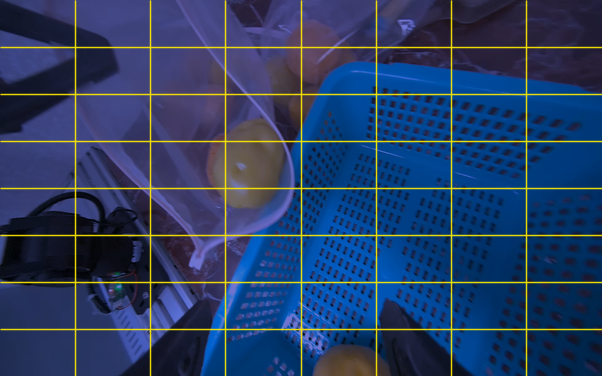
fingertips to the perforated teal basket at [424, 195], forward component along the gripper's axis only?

17.2 cm

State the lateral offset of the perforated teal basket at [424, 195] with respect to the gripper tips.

16.1 cm to the right

